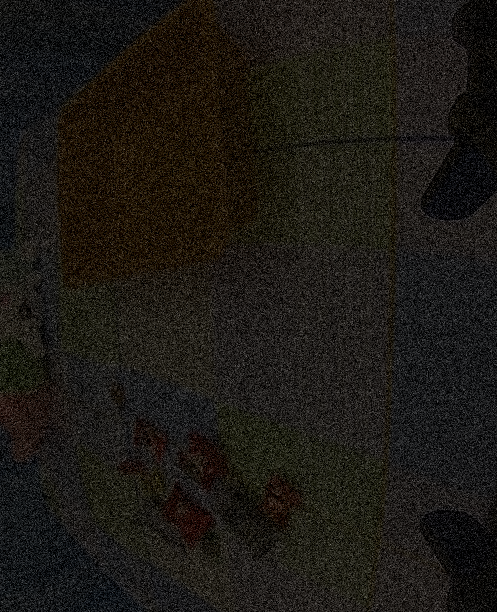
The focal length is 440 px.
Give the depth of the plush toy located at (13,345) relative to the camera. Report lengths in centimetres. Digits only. 65.3
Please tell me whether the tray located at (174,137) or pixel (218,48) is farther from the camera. tray located at (174,137)
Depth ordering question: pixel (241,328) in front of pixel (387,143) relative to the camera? No
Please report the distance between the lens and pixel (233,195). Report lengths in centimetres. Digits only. 31.3
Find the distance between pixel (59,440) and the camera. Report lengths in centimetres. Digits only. 72.0
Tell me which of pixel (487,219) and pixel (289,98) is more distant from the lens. pixel (289,98)
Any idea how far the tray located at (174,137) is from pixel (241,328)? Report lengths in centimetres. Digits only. 20.3
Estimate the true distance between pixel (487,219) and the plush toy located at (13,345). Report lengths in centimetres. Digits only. 67.7
